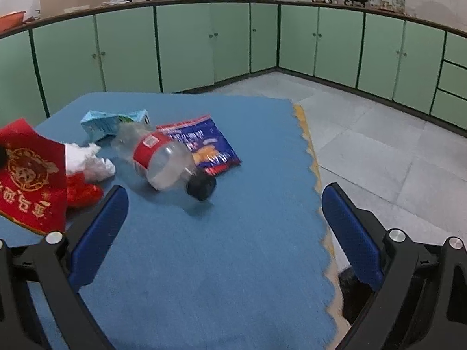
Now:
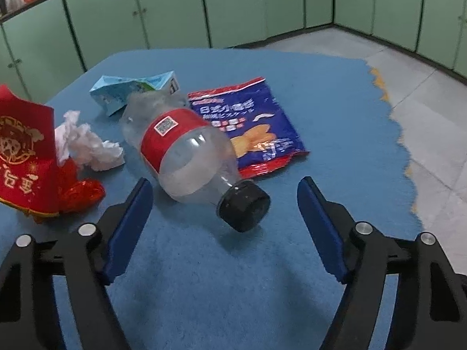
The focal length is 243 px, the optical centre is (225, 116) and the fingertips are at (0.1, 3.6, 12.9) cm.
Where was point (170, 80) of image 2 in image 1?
[144, 116]
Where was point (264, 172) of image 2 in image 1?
[212, 173]
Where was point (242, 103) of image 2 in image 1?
[195, 133]
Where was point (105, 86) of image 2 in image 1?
[93, 119]
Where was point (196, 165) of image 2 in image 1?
[171, 167]
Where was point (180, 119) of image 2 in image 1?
[160, 138]
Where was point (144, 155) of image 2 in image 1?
[137, 161]
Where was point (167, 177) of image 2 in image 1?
[152, 175]
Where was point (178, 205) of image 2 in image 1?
[157, 194]
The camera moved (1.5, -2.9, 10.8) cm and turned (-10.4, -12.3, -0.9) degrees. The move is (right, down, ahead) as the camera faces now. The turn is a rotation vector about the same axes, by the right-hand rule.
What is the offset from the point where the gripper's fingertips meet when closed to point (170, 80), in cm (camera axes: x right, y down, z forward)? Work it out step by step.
In image 1: (144, 116)
Lens distortion: too large to triangulate
Depth by eye ≈ 25.6 cm
Right of the camera ≈ -5.9 cm
Down from the camera ≈ -4.0 cm
From the fingertips = (right, down, depth) − fingertips = (-5.9, -4.0, 25.6) − (0.1, 3.6, 12.9) = (-6.0, -7.6, 12.7) cm
If I closed now, would that point be between the fingertips? no
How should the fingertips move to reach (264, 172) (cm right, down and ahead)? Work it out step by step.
In image 1: (212, 173)
Lens distortion: small
With the camera's turn undone = (212, 173) rotated by (10.4, 12.3, 0.9) degrees = (264, 128)
Shift in y = 128 − 172 = -44 px
Pixels from centre = 128 − 116 = 12 px
Depth = (focal length × move down − pixels from centre × move ahead) / shift = (243 × (-2.9) − 12 × 10.8) / (-44) = (-704.7 − 129.6) / (-44) = -834.3 / (-44) = 19.0 cm
Right of the camera ≈ 3.2 cm
Down from the camera ≈ 4.5 cm
From the fingertips = (right, down, depth) − fingertips = (3.2, 4.5, 19.0) − (0.1, 3.6, 12.9) = (3.1, 0.9, 6.1) cm
If I closed now, would that point be between the fingertips? no
